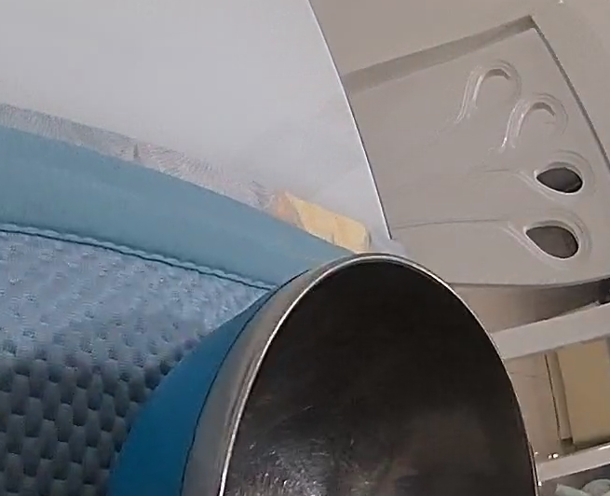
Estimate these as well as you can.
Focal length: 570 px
From where the picture was taken, the spot at pixel column 266, row 33 is about 298 mm away.
From where the picture was taken, the spot at pixel column 195, row 387 is about 82 mm away.
From where the picture was taken, the spot at pixel column 473, row 148 is about 573 mm away.
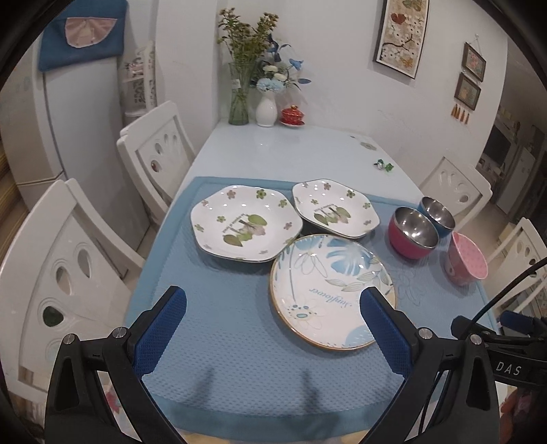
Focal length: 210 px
From where the picture was taken, the spot at pixel column 265, row 61 is about 693 mm away.
From where the picture was taken, the spot at pixel column 354, row 160 is about 699 mm away.
From where the picture was taken, the spot at pixel column 397, row 79 is about 728 mm away.
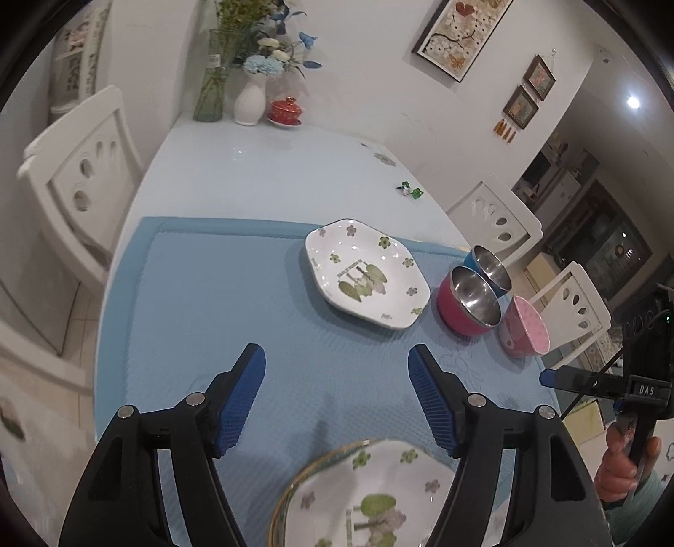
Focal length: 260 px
From where the picture was taken, the spot at pixel column 488, row 221 is about 846 mm away.
From where the picture was taken, the spot at pixel column 141, row 394 is about 172 mm away.
From where the picture was taken, the spot at pixel column 344, row 265 is about 376 mm away.
